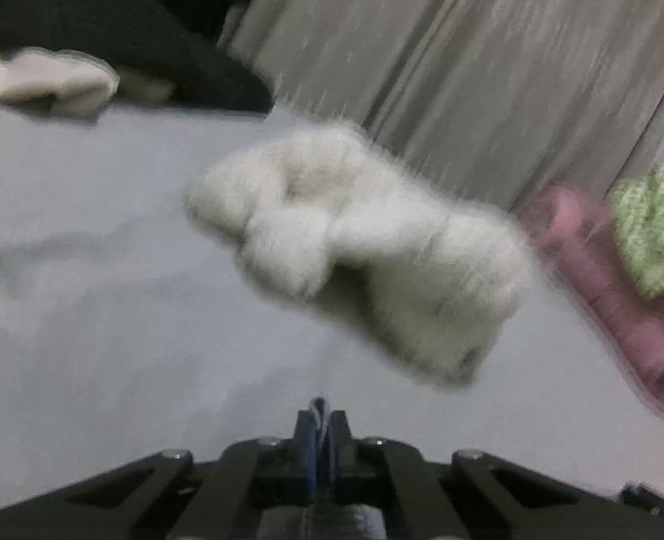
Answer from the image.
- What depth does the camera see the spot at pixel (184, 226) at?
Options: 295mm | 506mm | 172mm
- 295mm
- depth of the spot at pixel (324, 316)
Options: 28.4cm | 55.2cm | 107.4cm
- 28.4cm
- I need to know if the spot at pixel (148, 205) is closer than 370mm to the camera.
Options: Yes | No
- Yes
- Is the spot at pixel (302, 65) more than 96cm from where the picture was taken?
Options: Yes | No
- Yes
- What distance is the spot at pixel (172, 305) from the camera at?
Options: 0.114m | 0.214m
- 0.214m
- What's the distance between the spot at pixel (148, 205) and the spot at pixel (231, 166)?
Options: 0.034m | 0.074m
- 0.074m
